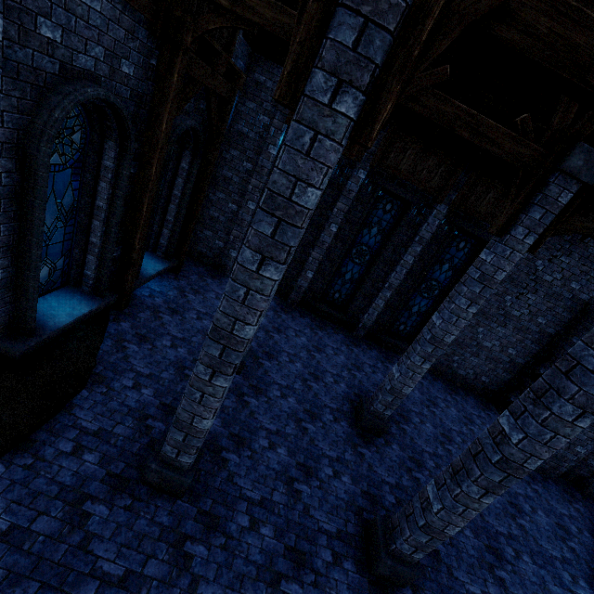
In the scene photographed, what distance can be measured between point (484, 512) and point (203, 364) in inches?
315

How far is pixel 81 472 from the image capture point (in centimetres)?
438

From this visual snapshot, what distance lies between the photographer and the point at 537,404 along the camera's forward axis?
362cm

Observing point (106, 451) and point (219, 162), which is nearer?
point (106, 451)

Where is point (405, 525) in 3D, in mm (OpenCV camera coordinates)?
(1725, 3650, 4738)

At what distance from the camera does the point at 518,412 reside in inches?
150

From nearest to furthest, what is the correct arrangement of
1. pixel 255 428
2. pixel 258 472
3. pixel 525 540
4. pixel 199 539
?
pixel 199 539 → pixel 258 472 → pixel 255 428 → pixel 525 540

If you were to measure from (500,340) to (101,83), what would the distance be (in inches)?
544

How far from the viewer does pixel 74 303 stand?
6.20 m

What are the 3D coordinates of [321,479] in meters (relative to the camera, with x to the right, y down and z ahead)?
(0.50, 3.70, 6.02)

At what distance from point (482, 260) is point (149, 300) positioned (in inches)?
327

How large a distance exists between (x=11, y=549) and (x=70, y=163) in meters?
5.53

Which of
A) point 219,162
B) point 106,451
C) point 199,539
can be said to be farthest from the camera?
point 219,162

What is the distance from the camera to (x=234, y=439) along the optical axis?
5918 millimetres

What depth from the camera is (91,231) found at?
5.97 m

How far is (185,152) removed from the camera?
26.3ft

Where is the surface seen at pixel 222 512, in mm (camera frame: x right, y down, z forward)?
(-1194, 3448, 4746)

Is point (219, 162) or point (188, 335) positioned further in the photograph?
point (219, 162)

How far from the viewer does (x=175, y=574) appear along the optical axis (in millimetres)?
3912

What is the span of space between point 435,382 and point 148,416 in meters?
10.5

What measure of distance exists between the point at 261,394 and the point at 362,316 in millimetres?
6080

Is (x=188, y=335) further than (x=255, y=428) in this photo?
Yes

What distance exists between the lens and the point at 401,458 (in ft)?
24.6
